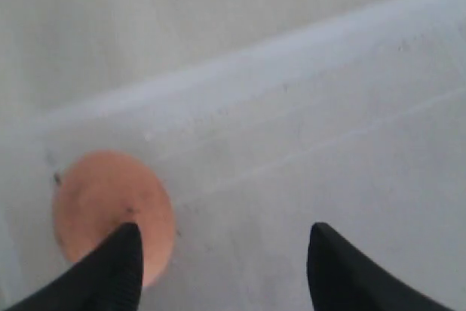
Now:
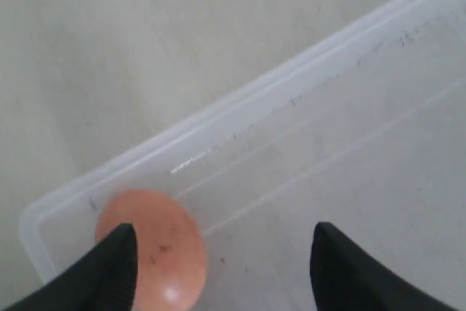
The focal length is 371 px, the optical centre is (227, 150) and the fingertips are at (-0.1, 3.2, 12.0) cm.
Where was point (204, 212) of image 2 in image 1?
[175, 183]
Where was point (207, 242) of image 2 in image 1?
[173, 215]
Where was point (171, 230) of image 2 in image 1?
[142, 195]
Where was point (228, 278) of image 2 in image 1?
[190, 256]
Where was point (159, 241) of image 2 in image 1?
[127, 204]
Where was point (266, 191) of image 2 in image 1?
[240, 172]
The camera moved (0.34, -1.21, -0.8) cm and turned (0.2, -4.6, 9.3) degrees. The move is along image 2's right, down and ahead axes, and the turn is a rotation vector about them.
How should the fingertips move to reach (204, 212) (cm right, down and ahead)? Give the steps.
Same point in image 1: (175, 183)
Lens distortion: small
Without the rotation = (175, 183) rotated by (-0.2, 4.6, -9.3) degrees = (211, 190)
Disparity in y = 190 − 212 = -22 px
Pixels from centre = 190 − 150 = 40 px
Depth = (focal length × move down − pixels from centre × move ahead) ÷ disparity = (371 × (-1.21) − 40 × (-0.8)) ÷ (-22) = (-448.91 − (-32)) ÷ (-22) = -416.91 ÷ (-22) = 19.0 cm
Right of the camera = (x − centre x) × depth ÷ focal length = (204 − 227) × 19.0 ÷ 371 = -1.2 cm
Down from the camera = (y − centre y) × depth ÷ focal length = (212 − 150) × 19.0 ÷ 371 = 3.2 cm
From the fingertips = (right, down, depth) − fingertips = (-1.2, 3.2, 19.0) − (-0.1, 3.2, 12.0) = (-1.1, 0.0, 7.0) cm
Between the fingers? no
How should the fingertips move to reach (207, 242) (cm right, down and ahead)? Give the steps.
Same point in image 1: (173, 215)
Lens distortion: small
Without the rotation = (173, 215) rotated by (-0.2, 4.6, -9.3) degrees = (214, 221)
Disparity in y = 221 − 242 = -21 px
Pixels from centre = 221 − 150 = 71 px
Depth = (focal length × move down − pixels from centre × move ahead) ÷ disparity = (371 × (-1.21) − 71 × (-0.8)) ÷ (-21) = (-448.91 − (-56.8)) ÷ (-21) = -392.11 ÷ (-21) = 18.7 cm
Right of the camera = (x − centre x) × depth ÷ focal length = (207 − 227) × 18.7 ÷ 371 = -1.0 cm
Down from the camera = (y − centre y) × depth ÷ focal length = (242 − 150) × 18.7 ÷ 371 = 4.6 cm
From the fingertips = (right, down, depth) − fingertips = (-1.0, 4.6, 18.7) − (-0.1, 3.2, 12.0) = (-0.9, 1.4, 6.7) cm
Between the fingers? no
